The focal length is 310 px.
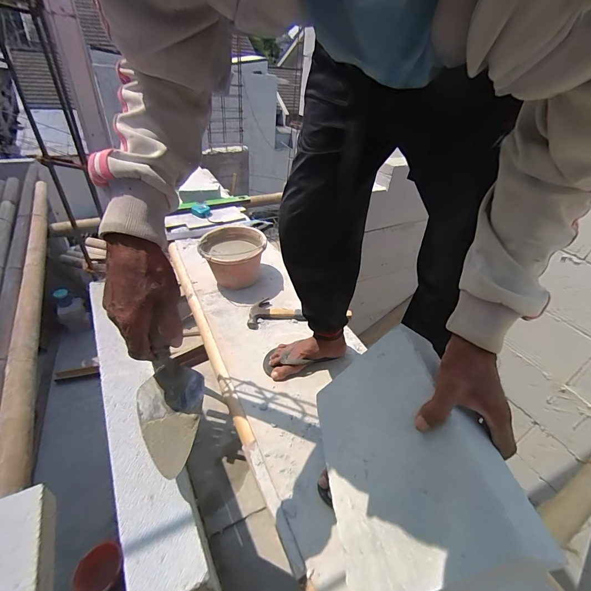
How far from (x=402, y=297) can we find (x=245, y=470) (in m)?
1.822

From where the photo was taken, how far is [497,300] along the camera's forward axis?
0.342 metres

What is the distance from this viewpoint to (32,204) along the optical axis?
1.678 m

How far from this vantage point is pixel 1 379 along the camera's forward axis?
81.1 centimetres

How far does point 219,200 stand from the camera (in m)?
1.661

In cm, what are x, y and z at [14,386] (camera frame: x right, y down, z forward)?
(-68.9, 22.2, 77.1)

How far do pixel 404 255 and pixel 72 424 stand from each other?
2361 mm

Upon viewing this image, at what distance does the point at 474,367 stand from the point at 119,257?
392mm

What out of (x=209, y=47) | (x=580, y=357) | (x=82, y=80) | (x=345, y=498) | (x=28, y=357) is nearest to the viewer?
(x=209, y=47)

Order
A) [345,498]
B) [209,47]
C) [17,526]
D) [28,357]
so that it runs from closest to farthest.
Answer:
1. [209,47]
2. [345,498]
3. [17,526]
4. [28,357]

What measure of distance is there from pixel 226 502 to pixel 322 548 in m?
1.919

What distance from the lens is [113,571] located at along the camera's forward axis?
1718 mm

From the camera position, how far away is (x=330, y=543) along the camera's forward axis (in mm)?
570

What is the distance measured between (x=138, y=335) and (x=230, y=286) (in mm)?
834

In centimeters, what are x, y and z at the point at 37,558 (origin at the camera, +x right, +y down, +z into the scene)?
(-38.7, 39.5, 47.2)

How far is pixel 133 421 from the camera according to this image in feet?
1.462

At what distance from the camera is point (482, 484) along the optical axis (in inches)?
11.08

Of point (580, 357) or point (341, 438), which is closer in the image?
point (341, 438)

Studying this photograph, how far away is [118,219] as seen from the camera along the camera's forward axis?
1.021 feet

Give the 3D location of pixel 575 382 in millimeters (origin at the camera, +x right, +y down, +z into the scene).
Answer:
(948, 296, 1068)

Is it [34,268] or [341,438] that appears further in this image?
[34,268]

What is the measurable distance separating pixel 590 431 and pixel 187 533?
1.337 metres

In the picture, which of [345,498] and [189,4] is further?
[345,498]
